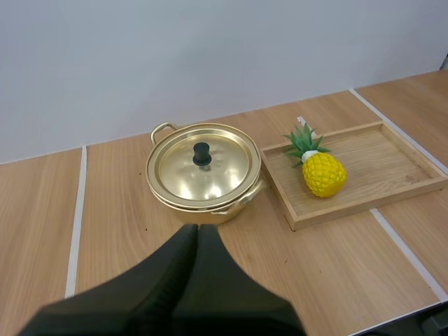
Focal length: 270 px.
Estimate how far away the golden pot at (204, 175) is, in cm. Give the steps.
True span ≈ 16.5 cm
Opposite edges: (145, 172), (259, 174)
Span in the image = √((259 − 145)² + (174 − 172)²) = 114 px
Depth = focal length × true span ÷ span in the image = 270 × 16.5 ÷ 114 = 39.1 cm
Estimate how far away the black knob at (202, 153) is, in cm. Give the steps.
True span ≈ 3.4 cm
Opposite edges: (201, 166), (203, 142)
Span in the image = √((203 − 201)² + (166 − 142)²) = 24 px
Depth = focal length × true span ÷ span in the image = 270 × 3.4 ÷ 24 = 38.2 cm
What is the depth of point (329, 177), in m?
0.39
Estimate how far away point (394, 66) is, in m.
0.64
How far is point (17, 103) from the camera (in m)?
0.46
